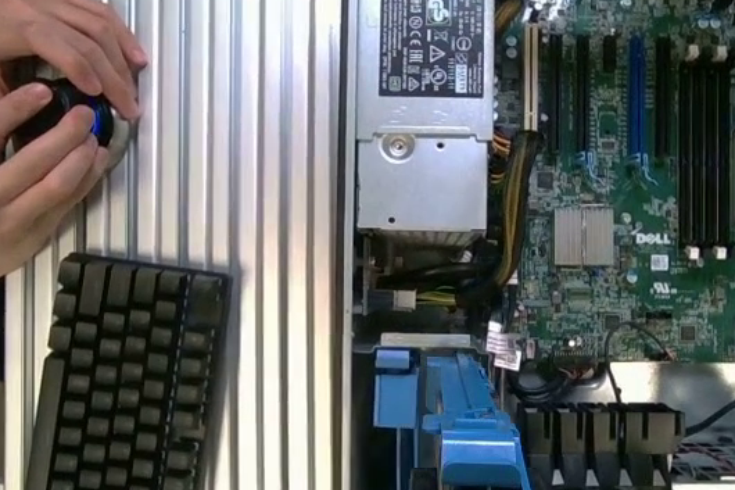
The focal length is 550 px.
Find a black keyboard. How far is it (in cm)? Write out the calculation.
Pixel: (135, 344)
Endpoints: (36, 423), (200, 449)
Apparent span = sqrt((200 - 36)^2 + (449 - 423)^2) = 166 px
Actual span: about 11.7 cm
Distance from the camera = focal length * actual span / apparent span = 550 * 11.7 / 166 = 38.8 cm
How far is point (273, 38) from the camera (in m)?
0.422
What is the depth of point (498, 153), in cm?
37.6
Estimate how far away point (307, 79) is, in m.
0.423
